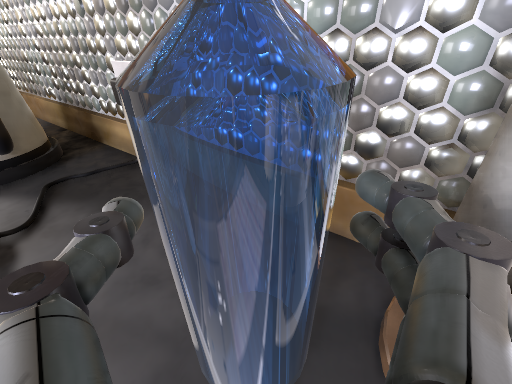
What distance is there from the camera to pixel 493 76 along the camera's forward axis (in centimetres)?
16.1

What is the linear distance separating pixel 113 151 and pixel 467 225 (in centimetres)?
53.7

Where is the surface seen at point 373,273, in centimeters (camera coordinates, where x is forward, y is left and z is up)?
(23.2, -10.8, -7.5)

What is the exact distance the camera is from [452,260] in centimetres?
6.0

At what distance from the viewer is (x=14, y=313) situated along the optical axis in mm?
63

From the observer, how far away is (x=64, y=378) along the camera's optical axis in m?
0.048

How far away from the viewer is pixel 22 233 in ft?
0.952

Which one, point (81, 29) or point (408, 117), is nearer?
point (408, 117)

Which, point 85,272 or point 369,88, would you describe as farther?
point 369,88

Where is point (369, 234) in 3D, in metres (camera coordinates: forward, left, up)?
(0.118, -0.053, -0.020)

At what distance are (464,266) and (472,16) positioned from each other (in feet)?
0.586

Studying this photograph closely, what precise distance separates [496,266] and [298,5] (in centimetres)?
22.3

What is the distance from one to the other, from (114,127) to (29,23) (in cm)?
27.9

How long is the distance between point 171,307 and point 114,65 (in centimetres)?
37.2

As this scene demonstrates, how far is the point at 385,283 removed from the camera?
0.223 metres

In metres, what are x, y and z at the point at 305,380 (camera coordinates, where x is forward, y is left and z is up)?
(0.163, -0.032, -0.121)

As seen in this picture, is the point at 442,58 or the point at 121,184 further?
the point at 121,184

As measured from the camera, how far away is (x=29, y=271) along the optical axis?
7.5cm

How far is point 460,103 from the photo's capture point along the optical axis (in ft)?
0.573

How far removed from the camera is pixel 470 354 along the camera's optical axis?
0.131 feet

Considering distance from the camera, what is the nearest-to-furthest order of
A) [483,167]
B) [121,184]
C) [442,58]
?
[483,167], [442,58], [121,184]

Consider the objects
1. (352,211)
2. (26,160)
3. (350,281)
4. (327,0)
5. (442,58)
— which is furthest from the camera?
(26,160)

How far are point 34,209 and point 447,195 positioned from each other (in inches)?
17.67
